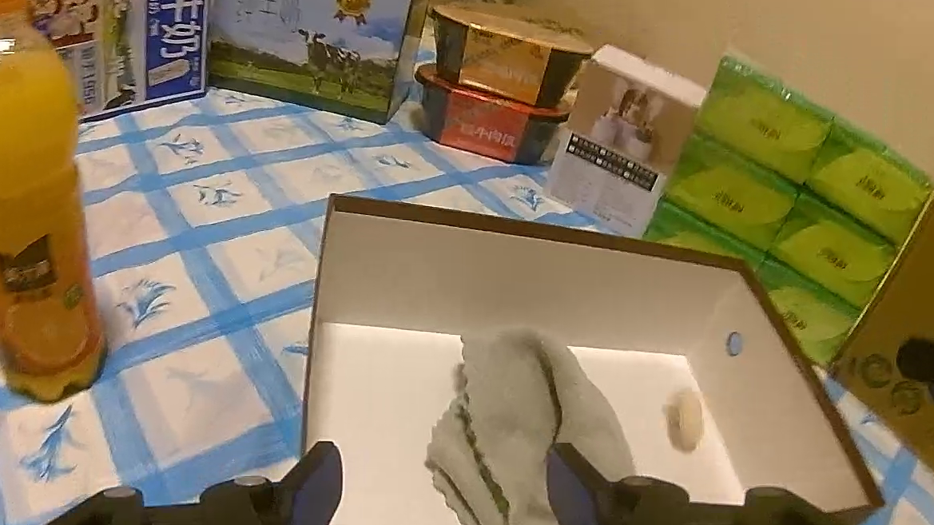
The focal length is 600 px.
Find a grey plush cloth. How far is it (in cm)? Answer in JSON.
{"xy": [526, 396], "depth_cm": 39.9}
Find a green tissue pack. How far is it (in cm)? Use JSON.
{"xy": [748, 201], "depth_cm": 55.6}
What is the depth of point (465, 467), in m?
0.370
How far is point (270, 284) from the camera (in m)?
0.484
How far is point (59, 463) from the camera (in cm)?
31.4
